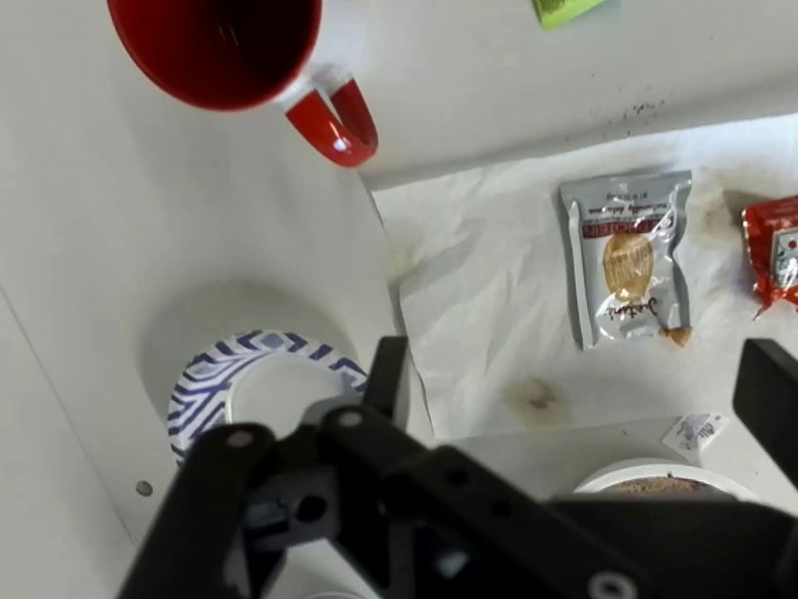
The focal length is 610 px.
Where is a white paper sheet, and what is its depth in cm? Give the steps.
Pixel: (472, 221)
Edges: (637, 138), (681, 414)
Size in the image = √((681 − 637)² + (414 − 138)²) = 279 px
Physical size ≈ 17.4 cm
Distance = focal length × physical size ÷ size in the image = 610 × 17.4 ÷ 279 = 38.0 cm
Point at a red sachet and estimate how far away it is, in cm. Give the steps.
Pixel: (782, 259)
Edges: (776, 200), (788, 300)
Size in the image = √((788 − 776)² + (300 − 200)²) = 101 px
Physical size ≈ 5.7 cm
Distance = focal length × physical size ÷ size in the image = 610 × 5.7 ÷ 101 = 34.4 cm
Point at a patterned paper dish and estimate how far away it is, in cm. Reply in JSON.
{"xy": [258, 377], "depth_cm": 41.4}
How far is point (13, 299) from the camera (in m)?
0.416
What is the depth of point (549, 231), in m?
0.359
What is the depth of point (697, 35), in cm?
32.0
